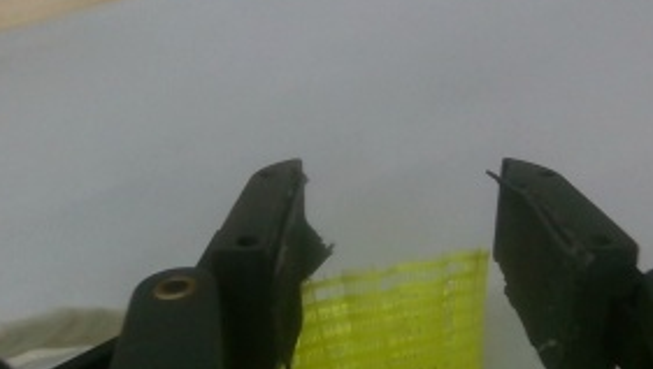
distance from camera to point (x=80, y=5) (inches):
10.3
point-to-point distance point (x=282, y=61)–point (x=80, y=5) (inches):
5.3
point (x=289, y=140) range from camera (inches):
6.9
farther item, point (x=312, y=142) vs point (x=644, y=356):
point (x=312, y=142)
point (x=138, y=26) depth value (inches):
8.6
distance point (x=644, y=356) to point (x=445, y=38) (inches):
5.9
